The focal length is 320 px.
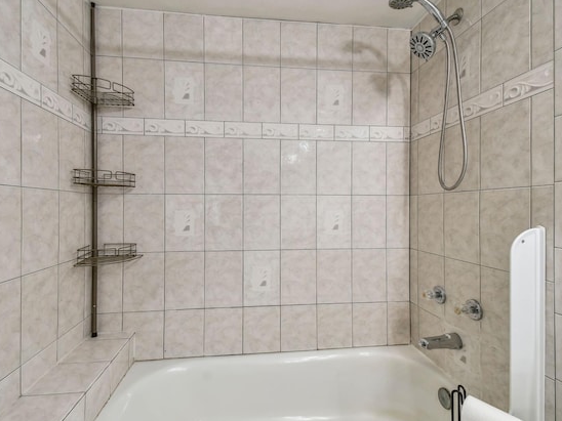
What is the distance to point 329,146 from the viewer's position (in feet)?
5.88

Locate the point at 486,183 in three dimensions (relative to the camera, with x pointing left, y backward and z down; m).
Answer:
(-0.82, -1.29, -0.11)

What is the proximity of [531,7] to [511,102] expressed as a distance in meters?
0.31

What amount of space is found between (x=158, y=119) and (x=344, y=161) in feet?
3.40

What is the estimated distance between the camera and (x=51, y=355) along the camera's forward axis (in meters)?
1.26

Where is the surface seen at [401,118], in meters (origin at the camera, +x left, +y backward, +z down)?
(-0.70, -1.85, -0.54)

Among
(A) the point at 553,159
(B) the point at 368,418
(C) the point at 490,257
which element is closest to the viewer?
(A) the point at 553,159

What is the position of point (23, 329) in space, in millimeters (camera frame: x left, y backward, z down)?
(895, -1080, 412)

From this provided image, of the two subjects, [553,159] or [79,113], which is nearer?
[553,159]

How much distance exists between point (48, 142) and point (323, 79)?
1367 millimetres

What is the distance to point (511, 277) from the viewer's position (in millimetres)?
1007

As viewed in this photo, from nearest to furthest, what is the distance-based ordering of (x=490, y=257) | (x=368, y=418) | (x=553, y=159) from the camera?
(x=553, y=159), (x=490, y=257), (x=368, y=418)

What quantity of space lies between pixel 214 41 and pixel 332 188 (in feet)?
3.37

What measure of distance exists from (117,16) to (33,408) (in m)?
1.75

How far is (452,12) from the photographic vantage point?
58.7 inches

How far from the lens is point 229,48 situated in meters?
1.70

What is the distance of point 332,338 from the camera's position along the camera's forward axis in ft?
5.92

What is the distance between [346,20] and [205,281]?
1.63 m

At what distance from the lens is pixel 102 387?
1268 millimetres

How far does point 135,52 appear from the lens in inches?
63.9

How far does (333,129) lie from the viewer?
1793 millimetres

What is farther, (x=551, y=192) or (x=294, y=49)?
(x=294, y=49)

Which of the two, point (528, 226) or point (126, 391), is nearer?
point (528, 226)
